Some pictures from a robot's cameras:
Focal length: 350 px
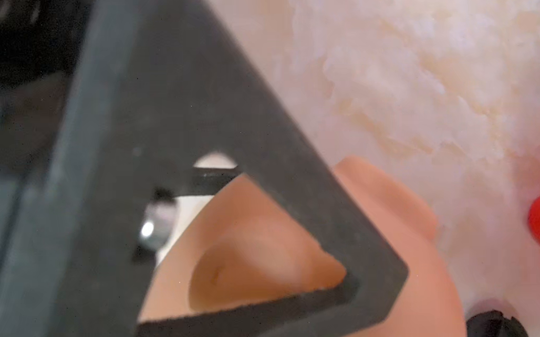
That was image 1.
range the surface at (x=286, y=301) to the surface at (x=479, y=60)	200 millimetres
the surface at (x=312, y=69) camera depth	205 millimetres
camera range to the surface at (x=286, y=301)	72 millimetres
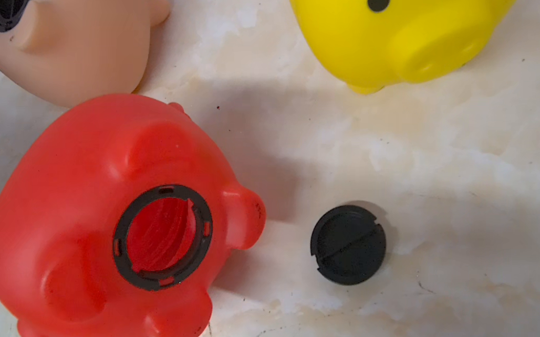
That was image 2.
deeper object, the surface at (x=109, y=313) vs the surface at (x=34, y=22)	The surface at (x=34, y=22)
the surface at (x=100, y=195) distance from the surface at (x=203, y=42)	190 millimetres
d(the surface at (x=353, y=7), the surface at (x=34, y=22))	178 millimetres
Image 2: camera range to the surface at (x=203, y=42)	283 millimetres
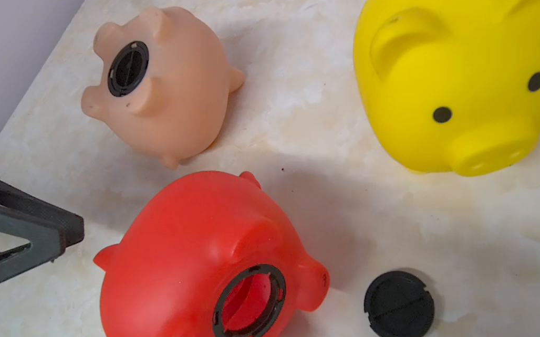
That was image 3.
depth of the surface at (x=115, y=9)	597 millimetres
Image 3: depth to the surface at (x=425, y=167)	193 millimetres
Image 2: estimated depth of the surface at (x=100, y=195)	121 millimetres
